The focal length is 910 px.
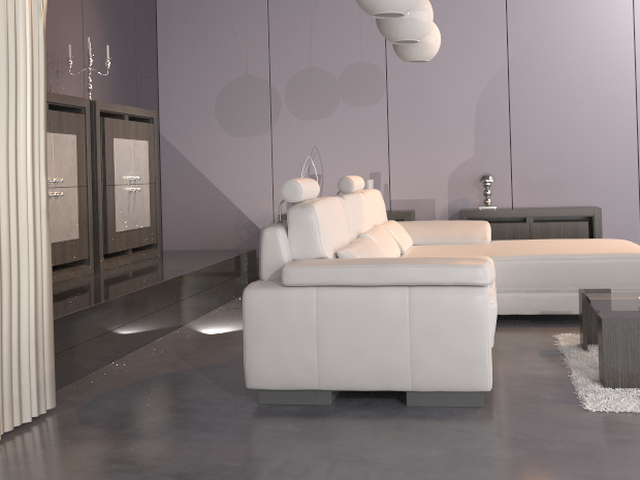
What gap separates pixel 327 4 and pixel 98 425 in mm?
5077

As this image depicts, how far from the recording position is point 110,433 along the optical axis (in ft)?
10.6

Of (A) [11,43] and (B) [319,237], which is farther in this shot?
(B) [319,237]

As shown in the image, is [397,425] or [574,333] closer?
[397,425]

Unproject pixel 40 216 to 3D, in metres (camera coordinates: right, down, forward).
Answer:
(-1.03, -0.09, 3.41)

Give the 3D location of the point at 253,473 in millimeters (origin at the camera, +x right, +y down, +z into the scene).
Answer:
(-195, 681, 2756)

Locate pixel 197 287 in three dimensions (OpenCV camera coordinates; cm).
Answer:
(-76, 29, 576)

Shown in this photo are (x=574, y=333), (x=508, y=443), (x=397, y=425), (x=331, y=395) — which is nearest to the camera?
(x=508, y=443)

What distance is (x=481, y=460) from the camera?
2799 mm

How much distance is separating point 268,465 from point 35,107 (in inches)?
61.9

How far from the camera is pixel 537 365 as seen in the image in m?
4.08

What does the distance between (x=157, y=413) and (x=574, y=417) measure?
4.96 ft

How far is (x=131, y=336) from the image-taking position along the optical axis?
470 centimetres

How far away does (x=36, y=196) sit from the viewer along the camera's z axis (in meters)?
3.39

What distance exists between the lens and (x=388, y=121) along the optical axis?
24.8ft

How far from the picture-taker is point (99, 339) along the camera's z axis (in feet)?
14.2

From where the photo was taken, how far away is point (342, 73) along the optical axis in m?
7.61

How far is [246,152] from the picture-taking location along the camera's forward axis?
25.6ft

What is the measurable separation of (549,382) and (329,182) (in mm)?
4165

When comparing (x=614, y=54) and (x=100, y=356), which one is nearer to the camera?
(x=100, y=356)

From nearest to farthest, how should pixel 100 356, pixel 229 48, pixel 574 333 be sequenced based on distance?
pixel 100 356, pixel 574 333, pixel 229 48

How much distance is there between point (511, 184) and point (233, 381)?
4.12m

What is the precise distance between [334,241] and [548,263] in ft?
5.44
